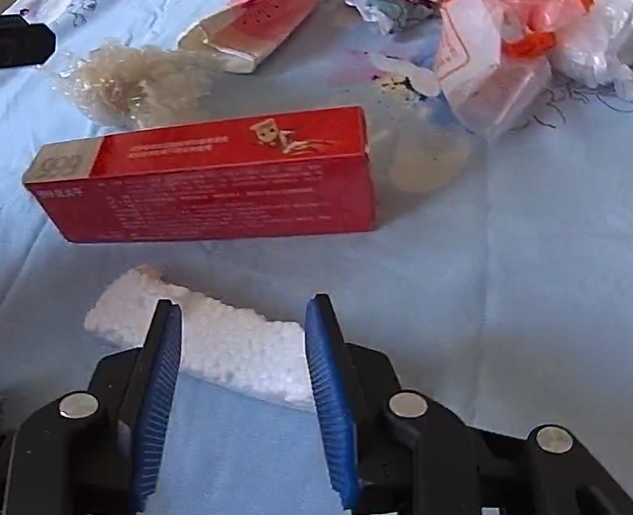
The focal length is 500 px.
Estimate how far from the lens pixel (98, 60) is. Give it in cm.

about 21.1 cm

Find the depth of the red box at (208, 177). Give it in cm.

about 16.7 cm

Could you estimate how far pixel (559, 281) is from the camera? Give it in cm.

about 16.3 cm

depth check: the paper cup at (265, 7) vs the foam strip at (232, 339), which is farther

the paper cup

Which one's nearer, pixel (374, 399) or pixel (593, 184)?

pixel (374, 399)

